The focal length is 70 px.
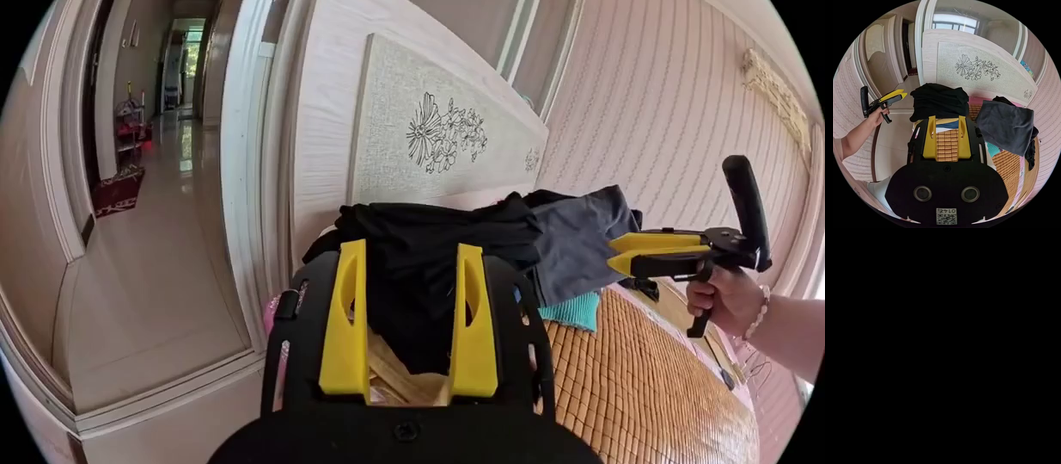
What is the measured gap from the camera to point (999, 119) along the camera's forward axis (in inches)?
10.31

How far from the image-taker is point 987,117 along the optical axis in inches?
12.07

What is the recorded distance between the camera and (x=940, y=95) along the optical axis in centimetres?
31.1

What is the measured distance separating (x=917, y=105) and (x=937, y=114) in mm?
112

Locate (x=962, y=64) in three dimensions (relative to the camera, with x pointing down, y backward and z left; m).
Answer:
(-0.339, -0.353, -0.099)

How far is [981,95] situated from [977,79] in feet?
0.564

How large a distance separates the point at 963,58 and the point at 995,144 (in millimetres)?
536

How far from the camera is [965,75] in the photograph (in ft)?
1.360

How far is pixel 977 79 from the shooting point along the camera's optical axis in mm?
438

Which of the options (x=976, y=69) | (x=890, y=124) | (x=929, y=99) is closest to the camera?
(x=929, y=99)

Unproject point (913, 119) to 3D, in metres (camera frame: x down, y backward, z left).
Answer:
(0.015, -0.312, 0.175)

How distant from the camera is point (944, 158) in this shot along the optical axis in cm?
32.5

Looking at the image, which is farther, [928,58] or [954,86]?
[954,86]

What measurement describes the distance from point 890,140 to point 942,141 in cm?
95.3

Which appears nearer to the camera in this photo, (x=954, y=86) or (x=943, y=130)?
(x=943, y=130)

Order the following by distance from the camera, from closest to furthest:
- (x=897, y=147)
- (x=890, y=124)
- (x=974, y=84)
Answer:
(x=974, y=84) → (x=897, y=147) → (x=890, y=124)

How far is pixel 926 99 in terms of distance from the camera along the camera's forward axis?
304 mm

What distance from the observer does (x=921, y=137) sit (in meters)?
0.075

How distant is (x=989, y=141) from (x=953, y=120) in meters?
0.230

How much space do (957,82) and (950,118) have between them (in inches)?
11.94

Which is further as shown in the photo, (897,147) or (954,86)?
(897,147)

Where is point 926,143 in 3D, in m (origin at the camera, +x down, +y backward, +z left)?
(0.030, -0.069, 0.024)

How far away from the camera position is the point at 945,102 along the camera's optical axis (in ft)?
1.017
